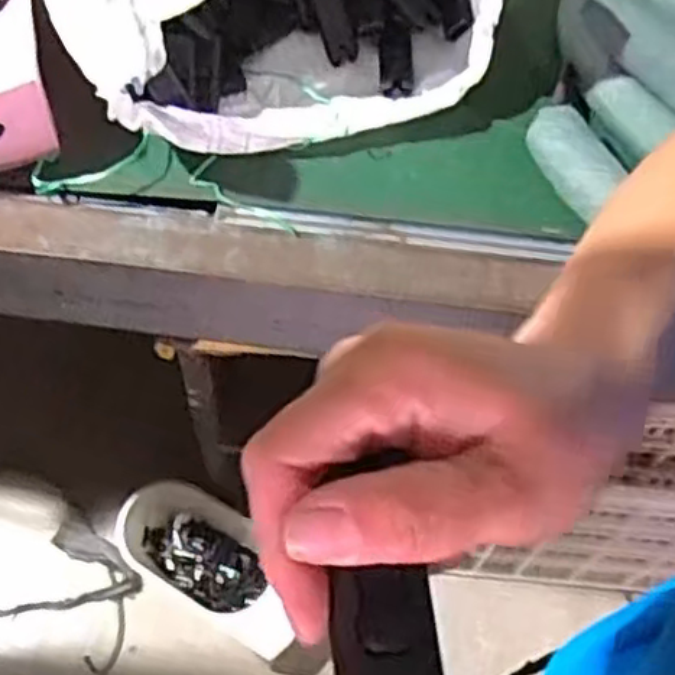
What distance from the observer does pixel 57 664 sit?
1.289 metres

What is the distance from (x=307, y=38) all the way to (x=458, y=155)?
7.13 inches

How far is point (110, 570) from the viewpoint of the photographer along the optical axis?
134.0 centimetres

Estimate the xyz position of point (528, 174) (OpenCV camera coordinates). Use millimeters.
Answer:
(142, -124, 703)

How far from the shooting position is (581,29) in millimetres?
690

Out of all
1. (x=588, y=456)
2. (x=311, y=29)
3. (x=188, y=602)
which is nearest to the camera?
(x=588, y=456)

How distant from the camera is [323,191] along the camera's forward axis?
69.2cm

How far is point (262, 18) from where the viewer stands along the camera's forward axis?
773 mm

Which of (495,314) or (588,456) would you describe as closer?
(588,456)

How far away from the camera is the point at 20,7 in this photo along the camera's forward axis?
654mm

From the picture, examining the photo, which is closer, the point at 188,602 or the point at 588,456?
the point at 588,456

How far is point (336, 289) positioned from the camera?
64.0cm

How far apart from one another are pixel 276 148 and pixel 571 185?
8.55 inches

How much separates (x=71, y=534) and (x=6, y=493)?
0.422 feet

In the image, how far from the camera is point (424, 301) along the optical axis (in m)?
0.634

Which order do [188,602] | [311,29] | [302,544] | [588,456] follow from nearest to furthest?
[302,544], [588,456], [311,29], [188,602]

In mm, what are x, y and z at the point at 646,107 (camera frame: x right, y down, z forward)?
(223, -168, 685)

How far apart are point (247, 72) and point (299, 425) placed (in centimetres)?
58.2

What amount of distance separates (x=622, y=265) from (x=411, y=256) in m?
0.357

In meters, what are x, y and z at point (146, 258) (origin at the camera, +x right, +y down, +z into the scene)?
(-0.138, -0.058, 0.649)

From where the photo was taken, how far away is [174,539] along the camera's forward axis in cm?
137.1

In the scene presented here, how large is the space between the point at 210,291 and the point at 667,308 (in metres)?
0.406

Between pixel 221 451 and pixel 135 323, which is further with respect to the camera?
pixel 221 451
